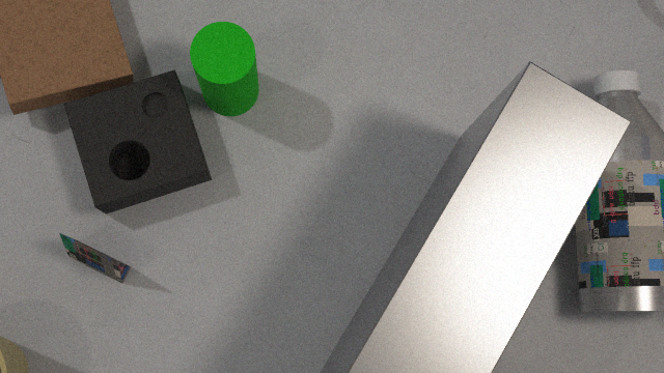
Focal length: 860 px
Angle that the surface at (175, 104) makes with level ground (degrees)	0°
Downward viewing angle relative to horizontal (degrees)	80°
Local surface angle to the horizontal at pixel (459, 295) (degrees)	0°
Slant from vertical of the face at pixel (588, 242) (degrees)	20°
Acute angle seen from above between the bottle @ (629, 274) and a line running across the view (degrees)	90°
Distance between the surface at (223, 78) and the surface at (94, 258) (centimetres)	14.3 cm
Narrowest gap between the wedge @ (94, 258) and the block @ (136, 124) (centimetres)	2.4 cm
